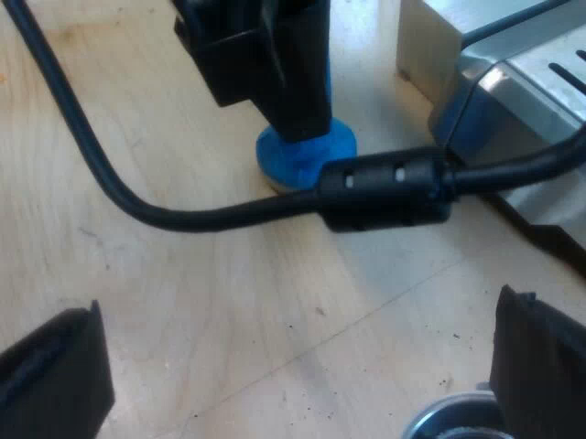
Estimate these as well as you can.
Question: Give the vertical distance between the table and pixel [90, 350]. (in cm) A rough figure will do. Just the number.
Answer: 13

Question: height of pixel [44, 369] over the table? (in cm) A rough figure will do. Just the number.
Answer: 14

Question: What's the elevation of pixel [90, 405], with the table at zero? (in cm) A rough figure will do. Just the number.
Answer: 12

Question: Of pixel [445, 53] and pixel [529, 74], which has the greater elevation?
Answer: pixel [529, 74]

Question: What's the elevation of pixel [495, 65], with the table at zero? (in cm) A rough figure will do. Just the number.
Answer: 6

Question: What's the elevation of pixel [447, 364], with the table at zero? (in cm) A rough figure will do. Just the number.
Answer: 0

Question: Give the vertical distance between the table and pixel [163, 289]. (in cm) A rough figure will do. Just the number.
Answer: 0

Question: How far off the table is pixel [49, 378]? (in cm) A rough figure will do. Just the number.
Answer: 14

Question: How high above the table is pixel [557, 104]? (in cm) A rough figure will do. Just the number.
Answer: 6

